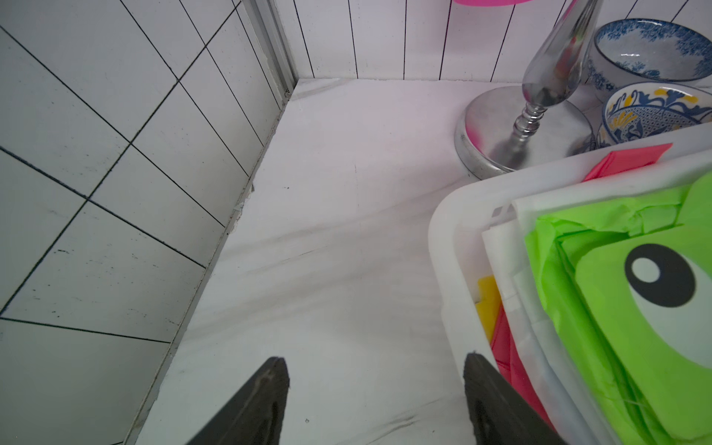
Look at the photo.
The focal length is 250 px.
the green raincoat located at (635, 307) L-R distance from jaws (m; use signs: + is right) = +0.11
